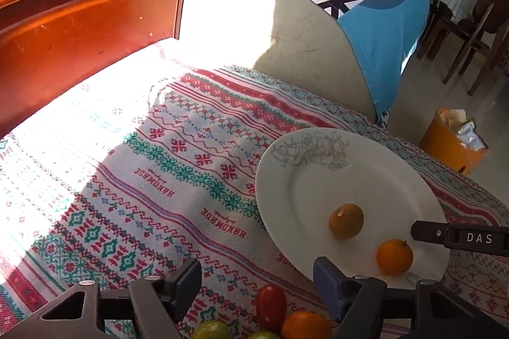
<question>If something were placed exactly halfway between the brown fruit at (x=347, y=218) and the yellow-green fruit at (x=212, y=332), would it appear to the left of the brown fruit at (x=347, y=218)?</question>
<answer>yes</answer>
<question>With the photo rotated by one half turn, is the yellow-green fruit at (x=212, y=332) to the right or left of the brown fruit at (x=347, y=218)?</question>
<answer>right</answer>
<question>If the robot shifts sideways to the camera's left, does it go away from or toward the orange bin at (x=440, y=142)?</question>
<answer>away from</answer>
